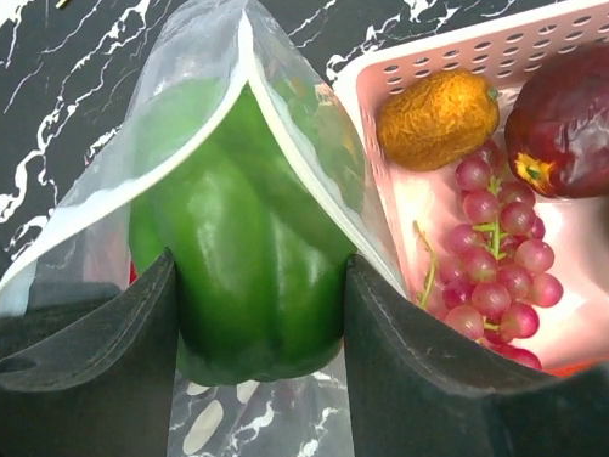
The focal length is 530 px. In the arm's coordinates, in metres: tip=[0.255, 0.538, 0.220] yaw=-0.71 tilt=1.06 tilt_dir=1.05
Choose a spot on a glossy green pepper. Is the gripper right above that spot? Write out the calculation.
Glossy green pepper: at (241, 207)
Going straight down, the gripper lands at: (264, 266)
Error right in the picture ≈ 0.002 m
Error up in the picture ≈ 0.013 m
Picture right, in the arm's axes = (cos(yaw), sin(yaw)) = (cos(-0.71), sin(-0.71)) = (0.758, -0.652)
Picture up, in the arm's axes = (-sin(yaw), cos(yaw)) = (0.652, 0.758)
Move = error right × picture right + error up × picture up = 0.002 × (0.758, -0.652) + 0.013 × (0.652, 0.758) = (0.010, 0.009) m
Target = tip + move = (0.255, 0.538) + (0.010, 0.009) = (0.265, 0.547) m
Length of the move = √(0.010² + 0.009²) = 0.013 m
Lined up (within 0.02 m)? 0.013 < 0.02, so yes
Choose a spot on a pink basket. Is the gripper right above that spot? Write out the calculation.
Pink basket: at (533, 37)
Going straight down, the gripper lands at: (264, 266)
Error right in the picture ≈ 0.096 m
Error up in the picture ≈ 0.111 m
Picture right, in the arm's axes = (cos(yaw), sin(yaw)) = (cos(-0.71), sin(-0.71)) = (0.758, -0.652)
Picture up, in the arm's axes = (-sin(yaw), cos(yaw)) = (0.652, 0.758)
Move = error right × picture right + error up × picture up = 0.096 × (0.758, -0.652) + 0.111 × (0.652, 0.758) = (0.145, 0.022) m
Target = tip + move = (0.255, 0.538) + (0.145, 0.022) = (0.400, 0.560) m
Length of the move = √(0.145² + 0.022²) = 0.147 m
Lined up (within 0.02 m)? 0.147 ≥ 0.02, so no
